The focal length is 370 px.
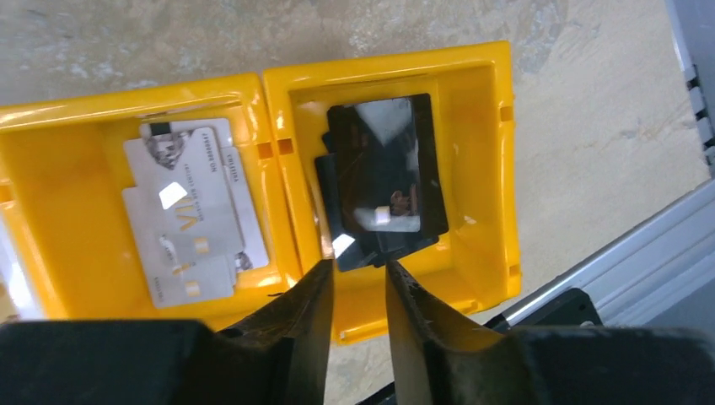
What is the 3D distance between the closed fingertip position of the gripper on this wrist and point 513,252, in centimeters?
10.6

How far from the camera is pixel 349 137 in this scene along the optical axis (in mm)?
248

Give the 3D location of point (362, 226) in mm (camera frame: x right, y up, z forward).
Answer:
(-1, -14, 265)

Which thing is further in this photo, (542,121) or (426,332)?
(542,121)

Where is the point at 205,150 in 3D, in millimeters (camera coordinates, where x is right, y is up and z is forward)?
(-103, 37, 236)

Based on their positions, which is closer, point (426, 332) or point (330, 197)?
point (426, 332)

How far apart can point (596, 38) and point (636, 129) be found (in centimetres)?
8.4

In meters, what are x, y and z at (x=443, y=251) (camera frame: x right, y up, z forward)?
(0.062, -0.034, 0.286)

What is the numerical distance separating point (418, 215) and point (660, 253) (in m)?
0.232

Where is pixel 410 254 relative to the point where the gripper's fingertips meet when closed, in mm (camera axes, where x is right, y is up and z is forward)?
(37, -10, 133)

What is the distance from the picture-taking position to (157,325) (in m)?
0.033

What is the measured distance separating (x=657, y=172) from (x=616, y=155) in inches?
1.81

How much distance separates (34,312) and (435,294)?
22.6 centimetres

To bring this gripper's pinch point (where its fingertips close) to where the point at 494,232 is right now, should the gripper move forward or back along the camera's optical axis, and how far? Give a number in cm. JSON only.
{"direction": "forward", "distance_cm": 6.4}

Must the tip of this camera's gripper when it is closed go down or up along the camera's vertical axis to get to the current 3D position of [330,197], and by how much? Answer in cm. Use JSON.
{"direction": "up", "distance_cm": 3.4}

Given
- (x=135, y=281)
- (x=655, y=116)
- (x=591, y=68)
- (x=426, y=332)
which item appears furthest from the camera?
(x=655, y=116)

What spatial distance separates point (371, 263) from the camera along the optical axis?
0.901 ft

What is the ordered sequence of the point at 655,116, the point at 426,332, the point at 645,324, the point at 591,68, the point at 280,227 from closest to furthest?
the point at 426,332, the point at 280,227, the point at 591,68, the point at 655,116, the point at 645,324

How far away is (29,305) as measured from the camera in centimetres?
16.8

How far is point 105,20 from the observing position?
0.697 feet

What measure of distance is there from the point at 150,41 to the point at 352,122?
13.2cm

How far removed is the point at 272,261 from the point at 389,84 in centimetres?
14.8

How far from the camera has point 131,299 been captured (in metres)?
0.229

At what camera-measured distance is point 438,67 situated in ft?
0.590

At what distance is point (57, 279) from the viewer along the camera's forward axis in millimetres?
170

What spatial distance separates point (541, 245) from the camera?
303mm

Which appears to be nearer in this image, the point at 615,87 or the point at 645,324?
the point at 615,87
